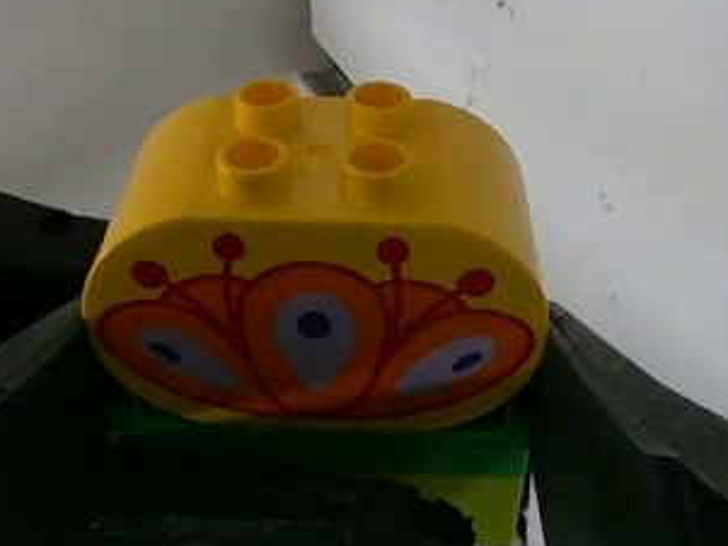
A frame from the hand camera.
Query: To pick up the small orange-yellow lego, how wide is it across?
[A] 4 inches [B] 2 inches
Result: B
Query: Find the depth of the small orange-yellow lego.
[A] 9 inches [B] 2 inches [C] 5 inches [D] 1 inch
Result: C
